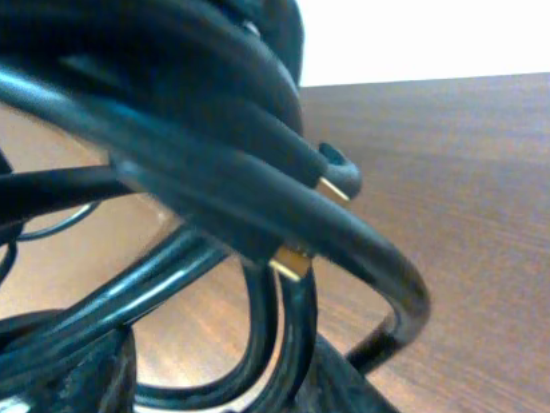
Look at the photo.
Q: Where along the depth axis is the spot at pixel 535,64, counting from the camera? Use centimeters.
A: It's 59.3cm away.
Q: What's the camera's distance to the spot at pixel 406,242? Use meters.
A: I'd estimate 0.547m.
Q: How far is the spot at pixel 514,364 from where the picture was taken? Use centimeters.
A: Looks like 39.8cm.
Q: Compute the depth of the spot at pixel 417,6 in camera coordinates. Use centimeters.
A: Maybe 62.5cm.
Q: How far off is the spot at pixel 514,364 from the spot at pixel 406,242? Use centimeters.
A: The distance is about 18.0cm.
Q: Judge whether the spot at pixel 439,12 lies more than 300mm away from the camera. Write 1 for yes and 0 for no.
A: 1
